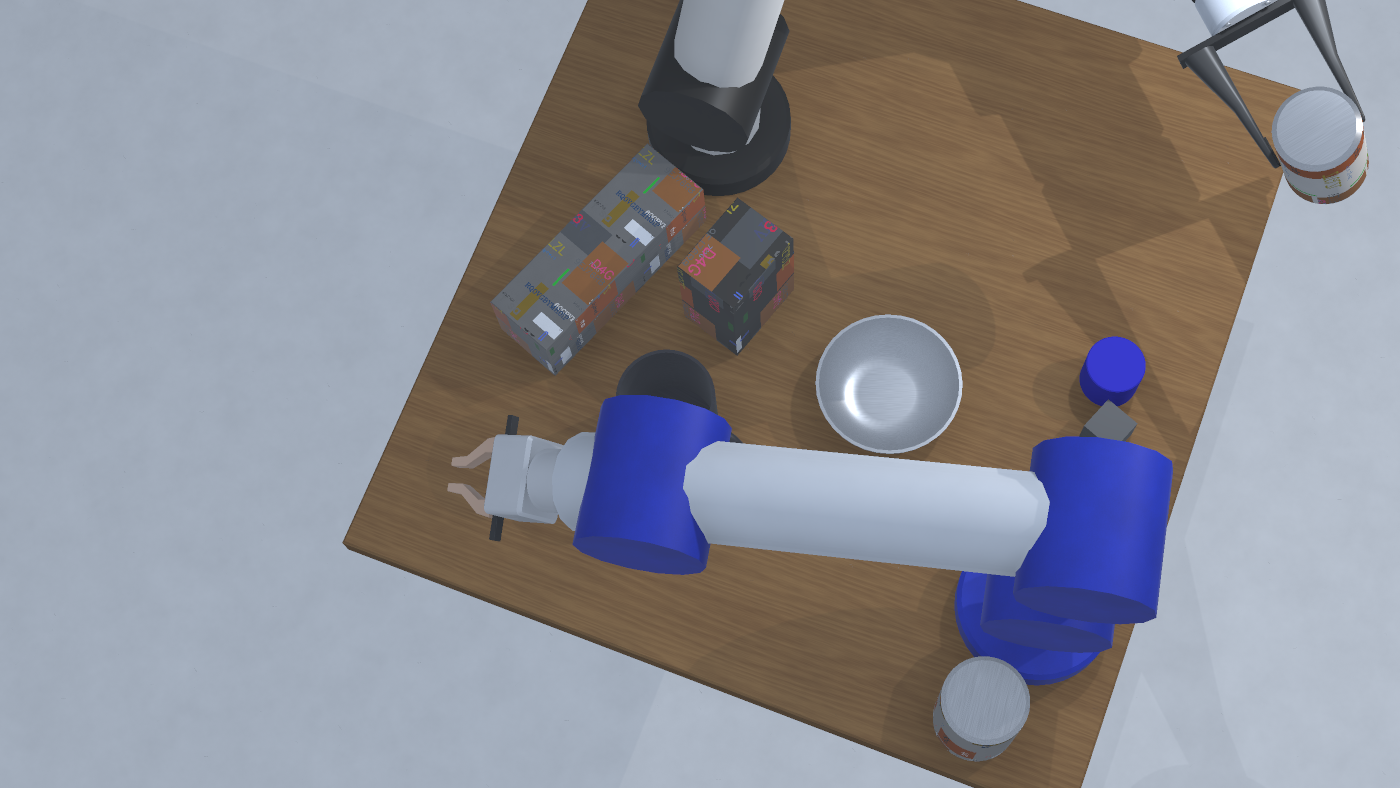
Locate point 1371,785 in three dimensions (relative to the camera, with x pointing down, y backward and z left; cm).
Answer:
(51.3, -258.9, -88.0)

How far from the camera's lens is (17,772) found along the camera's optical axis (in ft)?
8.785

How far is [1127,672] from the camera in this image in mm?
2649

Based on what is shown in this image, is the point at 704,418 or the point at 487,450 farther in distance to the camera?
the point at 487,450

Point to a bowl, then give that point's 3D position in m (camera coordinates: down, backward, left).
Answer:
(889, 384), at (-0.009, -1.839, -0.176)

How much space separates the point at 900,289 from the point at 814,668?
37.1 centimetres

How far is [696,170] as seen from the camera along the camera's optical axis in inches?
74.09

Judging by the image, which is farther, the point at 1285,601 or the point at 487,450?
the point at 1285,601

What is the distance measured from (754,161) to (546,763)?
3.544 feet

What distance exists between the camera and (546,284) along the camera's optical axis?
1.811 m

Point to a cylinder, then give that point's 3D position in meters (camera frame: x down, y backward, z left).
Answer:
[1112, 371], at (-0.020, -1.788, -0.373)

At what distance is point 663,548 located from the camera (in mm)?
1510

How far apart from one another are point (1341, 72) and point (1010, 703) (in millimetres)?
571

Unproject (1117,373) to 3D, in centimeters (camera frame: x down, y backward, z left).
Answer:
(-1.9, -178.7, -37.8)

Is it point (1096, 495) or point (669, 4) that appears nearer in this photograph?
point (1096, 495)

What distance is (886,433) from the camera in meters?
1.823

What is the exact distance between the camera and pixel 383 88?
2.972m

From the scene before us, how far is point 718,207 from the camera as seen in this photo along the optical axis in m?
1.907

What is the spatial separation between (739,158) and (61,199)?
1448 mm
